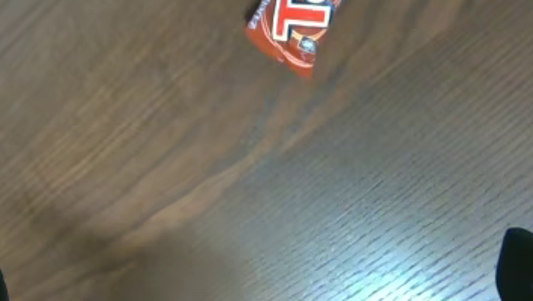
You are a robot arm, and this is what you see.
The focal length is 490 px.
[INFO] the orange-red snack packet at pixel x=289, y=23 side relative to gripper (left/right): Right
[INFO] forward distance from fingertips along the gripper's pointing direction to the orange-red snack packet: 8.6 inches
